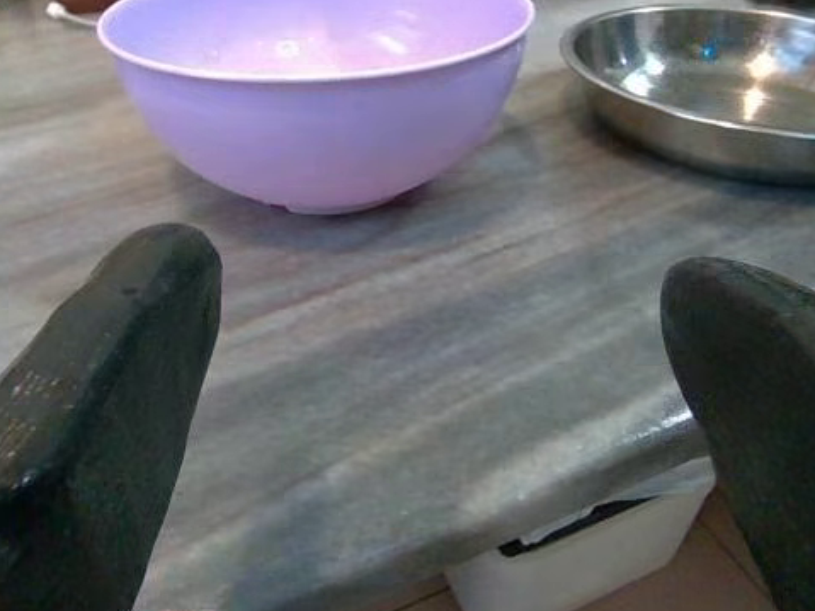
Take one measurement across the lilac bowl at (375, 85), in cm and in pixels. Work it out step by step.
Real size ≈ 11.3 cm
Edge pixels: (125, 85), (511, 85)
Apparent size = 511 - 125 = 386 px
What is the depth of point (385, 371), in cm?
17.3
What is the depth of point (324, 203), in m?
0.22
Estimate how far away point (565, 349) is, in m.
0.18
